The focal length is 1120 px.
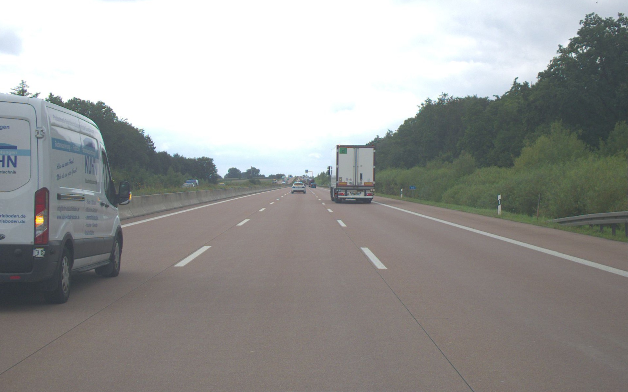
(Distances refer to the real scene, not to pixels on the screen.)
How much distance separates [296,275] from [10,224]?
7.76 meters

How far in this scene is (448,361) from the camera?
9.56 metres

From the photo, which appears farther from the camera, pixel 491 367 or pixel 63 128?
pixel 63 128

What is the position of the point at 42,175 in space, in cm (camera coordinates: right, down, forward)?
(-284, -17, 1180)

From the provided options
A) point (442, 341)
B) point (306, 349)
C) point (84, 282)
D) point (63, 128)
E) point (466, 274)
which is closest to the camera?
point (306, 349)

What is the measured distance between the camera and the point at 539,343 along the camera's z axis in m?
10.7

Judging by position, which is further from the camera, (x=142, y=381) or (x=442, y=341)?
(x=442, y=341)

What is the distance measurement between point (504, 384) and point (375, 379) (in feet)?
3.28

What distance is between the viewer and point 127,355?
9.74 m

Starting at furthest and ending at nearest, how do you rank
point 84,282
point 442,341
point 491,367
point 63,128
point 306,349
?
point 84,282 > point 63,128 > point 442,341 > point 306,349 > point 491,367

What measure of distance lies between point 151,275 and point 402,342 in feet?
25.9

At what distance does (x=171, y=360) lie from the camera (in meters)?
9.54

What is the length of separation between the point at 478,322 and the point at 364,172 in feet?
202

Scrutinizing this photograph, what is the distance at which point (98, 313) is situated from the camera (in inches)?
503

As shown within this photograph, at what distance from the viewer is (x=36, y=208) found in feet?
37.6

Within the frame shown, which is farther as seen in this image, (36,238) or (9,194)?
(36,238)

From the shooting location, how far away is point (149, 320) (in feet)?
39.7

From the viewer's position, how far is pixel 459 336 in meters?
11.1

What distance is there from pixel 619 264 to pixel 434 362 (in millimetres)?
12431

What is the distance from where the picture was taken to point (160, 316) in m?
12.5

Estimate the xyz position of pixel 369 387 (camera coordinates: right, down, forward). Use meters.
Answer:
(0.42, 1.43, 8.27)

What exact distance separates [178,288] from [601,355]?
23.9ft

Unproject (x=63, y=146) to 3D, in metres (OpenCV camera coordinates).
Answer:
(-2.88, -0.53, 13.01)
